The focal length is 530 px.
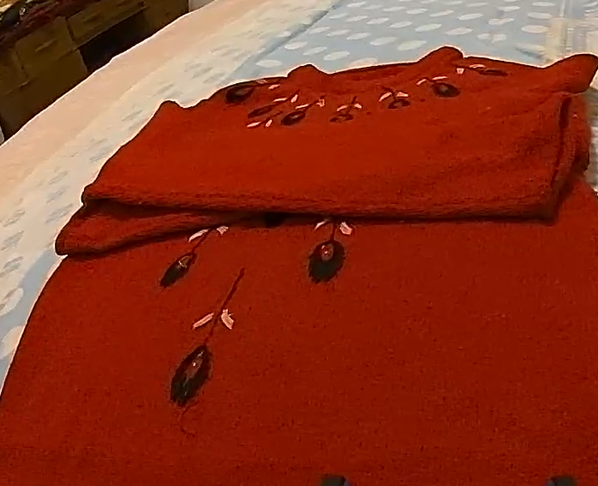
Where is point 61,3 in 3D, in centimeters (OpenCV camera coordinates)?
(-104.9, -102.5, 189.6)

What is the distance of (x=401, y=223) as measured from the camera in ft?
0.911

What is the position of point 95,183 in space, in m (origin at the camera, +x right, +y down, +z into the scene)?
(-0.167, -0.054, 0.407)

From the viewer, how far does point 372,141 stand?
348 mm

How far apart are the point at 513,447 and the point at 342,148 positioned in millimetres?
244

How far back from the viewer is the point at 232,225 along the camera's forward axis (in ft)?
1.097

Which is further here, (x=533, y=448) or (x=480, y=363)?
(x=480, y=363)

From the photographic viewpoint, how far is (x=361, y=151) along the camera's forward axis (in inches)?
13.32

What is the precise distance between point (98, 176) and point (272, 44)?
36.8 cm

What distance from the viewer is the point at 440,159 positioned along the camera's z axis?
0.294m

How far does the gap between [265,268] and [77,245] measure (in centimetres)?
17.7

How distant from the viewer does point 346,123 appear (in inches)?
15.80

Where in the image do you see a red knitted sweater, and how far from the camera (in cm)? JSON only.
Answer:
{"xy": [354, 364], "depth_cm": 21.2}

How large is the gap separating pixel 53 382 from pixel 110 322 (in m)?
0.051

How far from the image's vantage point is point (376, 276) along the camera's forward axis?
0.818 ft

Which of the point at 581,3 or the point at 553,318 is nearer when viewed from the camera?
the point at 553,318

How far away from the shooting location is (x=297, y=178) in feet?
1.085

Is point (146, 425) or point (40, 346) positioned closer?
point (146, 425)

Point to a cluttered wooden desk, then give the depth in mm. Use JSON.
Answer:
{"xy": [62, 21], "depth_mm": 1891}
